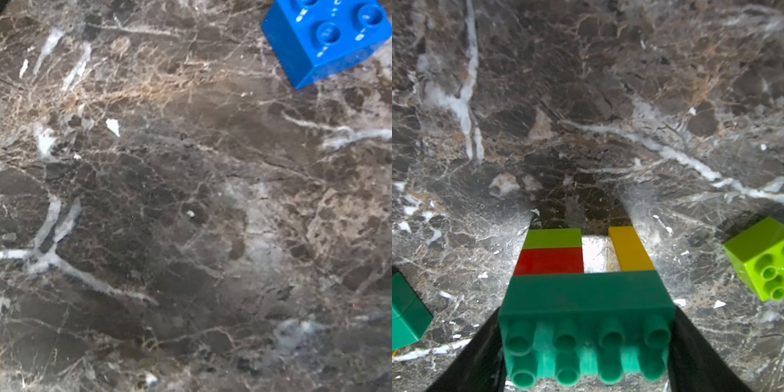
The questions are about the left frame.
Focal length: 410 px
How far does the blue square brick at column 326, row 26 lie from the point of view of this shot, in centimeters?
18.3 cm or so.
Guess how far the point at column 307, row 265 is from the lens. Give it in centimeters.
Roughly 18.4 cm from the viewpoint.
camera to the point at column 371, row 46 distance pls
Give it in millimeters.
It's roughly 189 mm from the lens.
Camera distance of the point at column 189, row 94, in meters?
Roughly 0.189 m from the viewpoint.
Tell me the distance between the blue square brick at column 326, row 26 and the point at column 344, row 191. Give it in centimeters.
It's about 6.0 cm.
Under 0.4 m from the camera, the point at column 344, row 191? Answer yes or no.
Yes.
